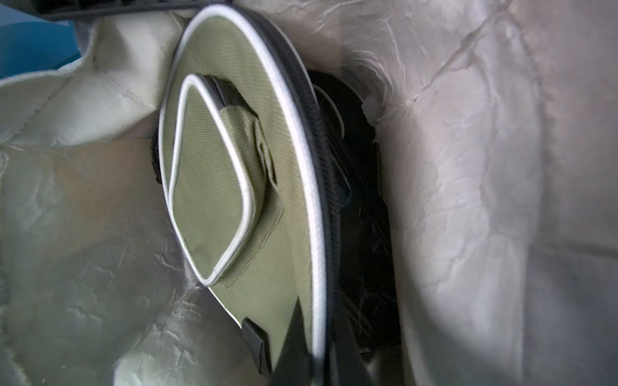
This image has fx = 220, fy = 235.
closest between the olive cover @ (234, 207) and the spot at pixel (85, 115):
The olive cover @ (234, 207)
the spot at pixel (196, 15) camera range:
10.2 centimetres
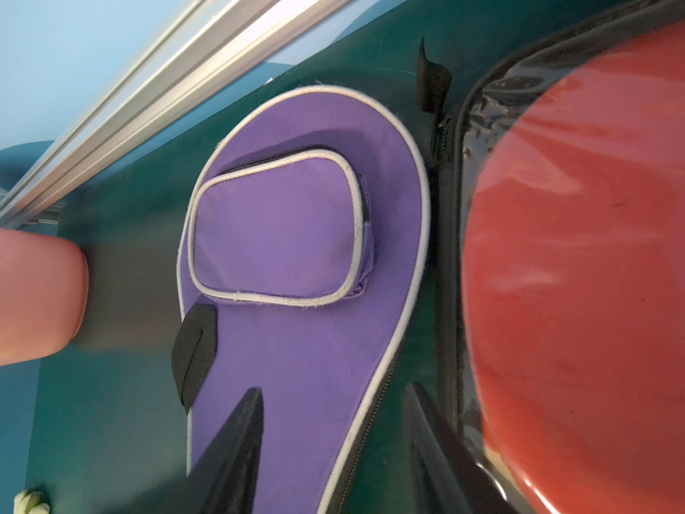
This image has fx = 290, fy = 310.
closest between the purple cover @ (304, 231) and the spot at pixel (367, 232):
The spot at pixel (367, 232)
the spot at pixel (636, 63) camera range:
9.8 centimetres
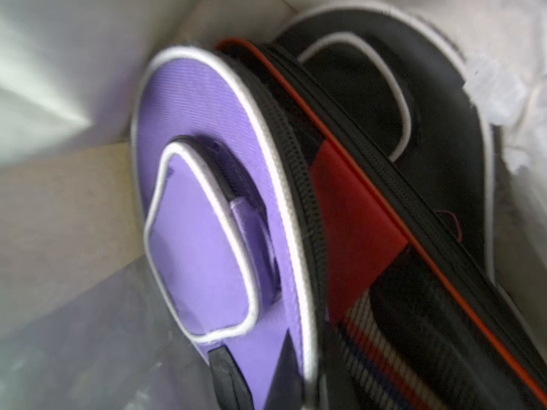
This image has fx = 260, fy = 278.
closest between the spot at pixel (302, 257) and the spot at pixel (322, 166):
The spot at pixel (302, 257)
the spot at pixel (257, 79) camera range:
9.2 centimetres
